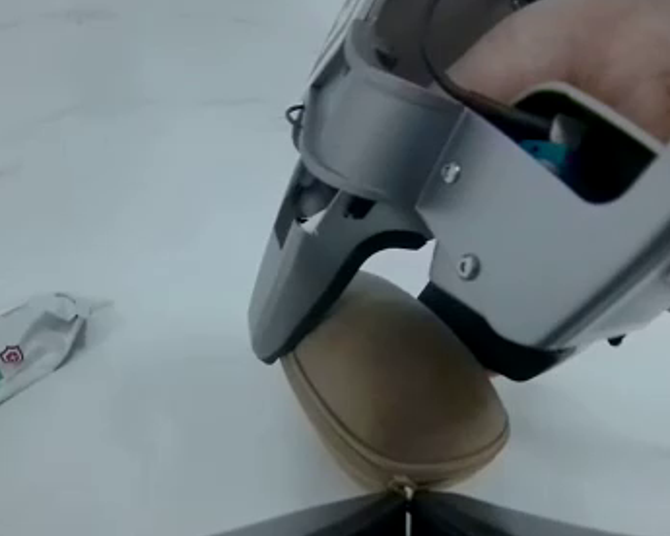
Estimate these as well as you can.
**Report the depth value at the case near 393,393. Report lengths in inches.**
Roughly 3.5 inches.

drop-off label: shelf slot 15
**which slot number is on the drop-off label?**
the drop-off label says slot 15.

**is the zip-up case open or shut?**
it's shut.

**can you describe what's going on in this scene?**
a grey gripper device with a hand in it is holding a brown zip-up case over a white surface. a white packet with a small red mark lies off to the left. dark gripper fingers poke in at the bottom edge.

**Checking: how far is the spot at pixel 199,368 from the case near 393,393 in inches?**
Roughly 6.0 inches.

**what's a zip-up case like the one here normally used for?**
holding and protecting small items like glasses

